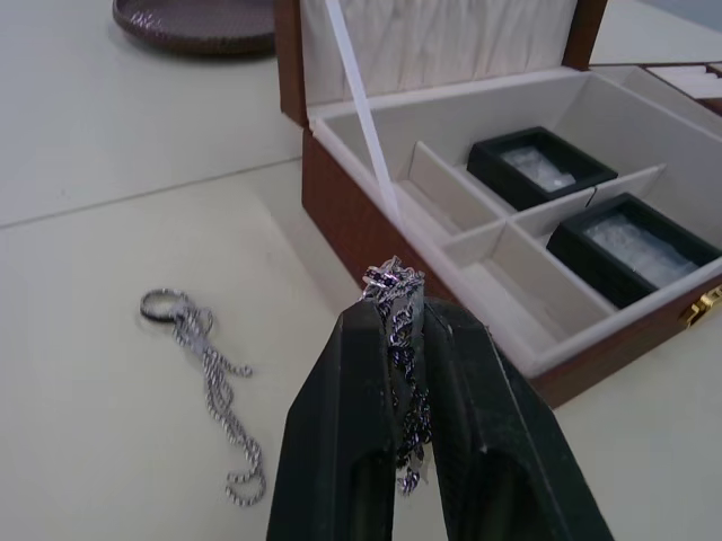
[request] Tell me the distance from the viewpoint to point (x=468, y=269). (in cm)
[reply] 23.7 cm
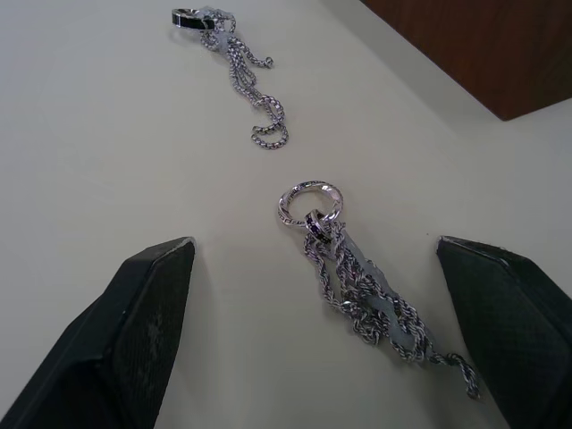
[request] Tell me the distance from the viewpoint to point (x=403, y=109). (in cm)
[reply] 14.1 cm
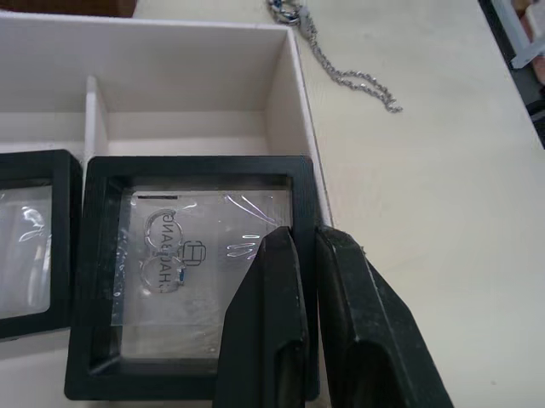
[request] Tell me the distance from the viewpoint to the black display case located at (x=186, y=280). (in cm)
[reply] 10.4 cm
